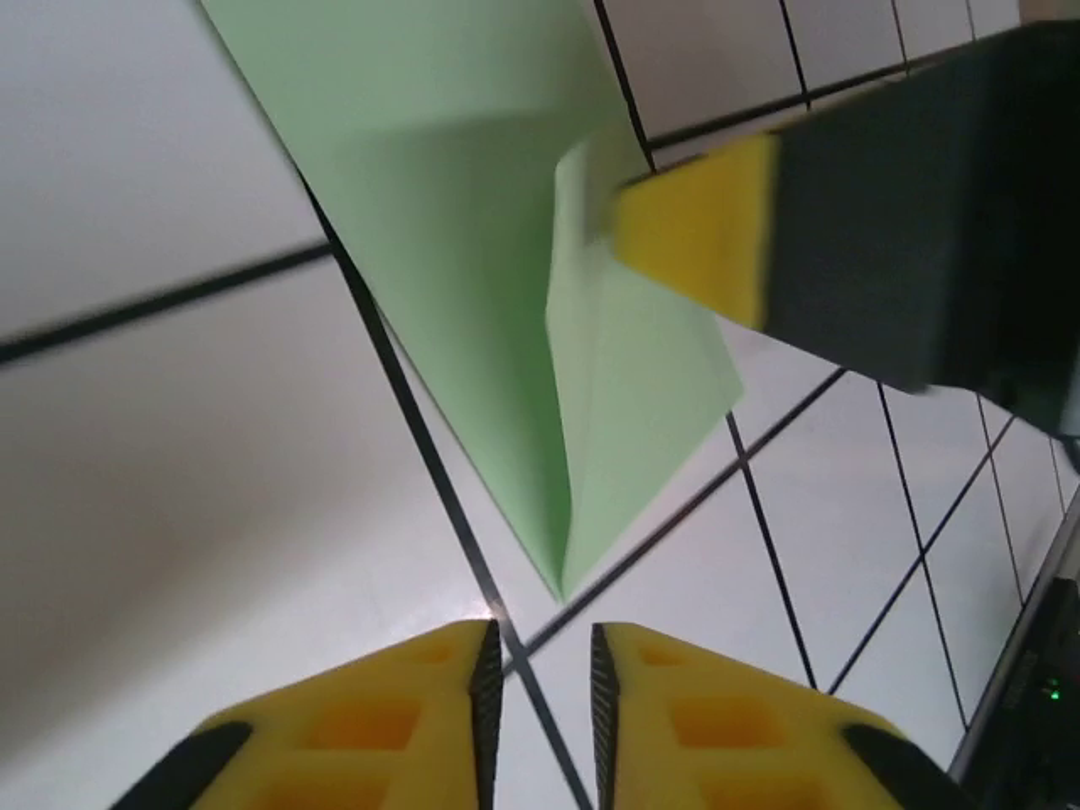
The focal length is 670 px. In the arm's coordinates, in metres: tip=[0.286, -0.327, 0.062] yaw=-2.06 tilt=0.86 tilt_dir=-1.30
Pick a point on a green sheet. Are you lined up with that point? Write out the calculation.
Green sheet: at (456, 130)
Spot straight below the gripper: (375, 596)
Offset right in the image ≈ 0.016 m
Offset up in the image ≈ 0.102 m
Image right, in the arm's axes = (cos(yaw), sin(yaw)) = (cos(-2.06), sin(-2.06)) = (-0.470, -0.883)
Image up, in the arm's axes = (-sin(yaw), cos(yaw)) = (0.883, -0.470)
Move = offset right × image right + offset up × image up = 0.016 × (-0.470, -0.883) + 0.102 × (0.883, -0.470) = (0.083, -0.062) m
New position = tip + move = (0.286, -0.327) + (0.083, -0.062) = (0.369, -0.389) m
Length of the move = √(0.083² + (-0.062)²) = 0.104 m
Lined up (within 0.02 m)? 0.104 ≥ 0.02, so no
